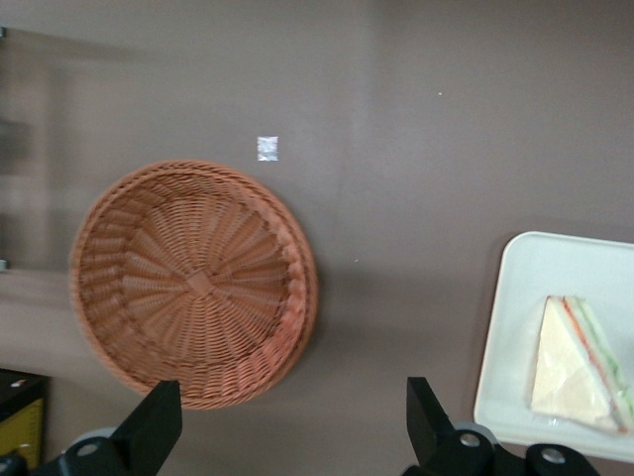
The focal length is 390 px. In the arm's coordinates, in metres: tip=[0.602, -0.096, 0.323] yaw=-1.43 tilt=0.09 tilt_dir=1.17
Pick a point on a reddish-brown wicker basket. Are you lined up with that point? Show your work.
Reddish-brown wicker basket: at (188, 283)
Spot straight below the gripper: (328, 254)
Error right in the image ≈ -0.177 m
Error up in the image ≈ -0.035 m
Image right, in the arm's axes = (cos(yaw), sin(yaw)) = (cos(-1.43), sin(-1.43)) = (0.140, -0.990)
Image up, in the arm's axes = (-sin(yaw), cos(yaw)) = (0.990, 0.140)
Move = error right × image right + error up × image up = -0.177 × (0.140, -0.990) + (-0.035) × (0.990, 0.140) = (-0.059, 0.170) m
Goal = tip + move = (0.602, -0.096) + (-0.059, 0.170) = (0.543, 0.074) m
Distance to move = √((-0.059)² + 0.170²) = 0.180 m
Lined up (within 0.02 m)? 0.180 ≥ 0.02, so no
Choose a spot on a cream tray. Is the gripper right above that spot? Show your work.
Cream tray: at (515, 327)
Spot straight below the gripper: (328, 254)
Error right in the image ≈ 0.229 m
Error up in the image ≈ -0.091 m
Image right, in the arm's axes = (cos(yaw), sin(yaw)) = (cos(-1.43), sin(-1.43)) = (0.140, -0.990)
Image up, in the arm's axes = (-sin(yaw), cos(yaw)) = (0.990, 0.140)
Move = error right × image right + error up × image up = 0.229 × (0.140, -0.990) + (-0.091) × (0.990, 0.140) = (-0.058, -0.239) m
Goal = tip + move = (0.602, -0.096) + (-0.058, -0.239) = (0.544, -0.335) m
Distance to move = √((-0.058)² + (-0.239)²) = 0.246 m
Lined up (within 0.02 m)? 0.246 ≥ 0.02, so no
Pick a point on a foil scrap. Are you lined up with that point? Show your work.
Foil scrap: at (267, 148)
Spot straight below the gripper: (328, 254)
Error right in the image ≈ -0.073 m
Error up in the image ≈ 0.132 m
Image right, in the arm's axes = (cos(yaw), sin(yaw)) = (cos(-1.43), sin(-1.43)) = (0.140, -0.990)
Image up, in the arm's axes = (-sin(yaw), cos(yaw)) = (0.990, 0.140)
Move = error right × image right + error up × image up = -0.073 × (0.140, -0.990) + 0.132 × (0.990, 0.140) = (0.120, 0.091) m
Goal = tip + move = (0.602, -0.096) + (0.120, 0.091) = (0.722, -0.005) m
Distance to move = √(0.120² + 0.091²) = 0.151 m
Lined up (within 0.02 m)? 0.151 ≥ 0.02, so no
